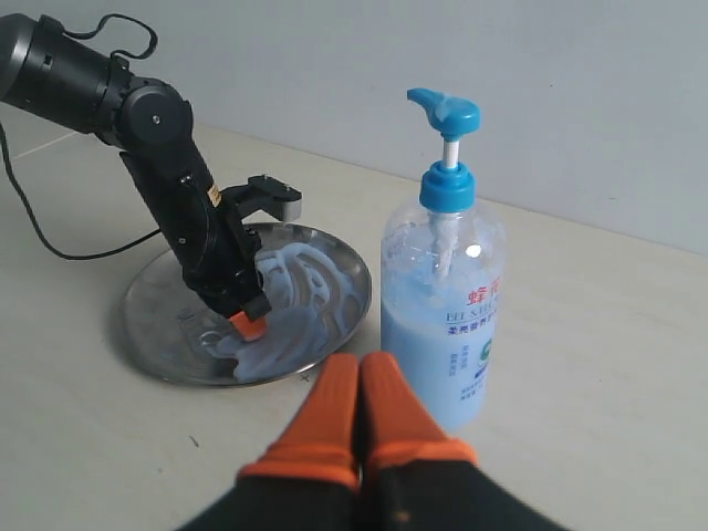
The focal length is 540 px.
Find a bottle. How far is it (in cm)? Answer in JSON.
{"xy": [444, 242], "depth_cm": 36.4}
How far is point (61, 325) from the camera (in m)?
0.57
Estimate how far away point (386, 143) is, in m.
0.80
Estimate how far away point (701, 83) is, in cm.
54.6
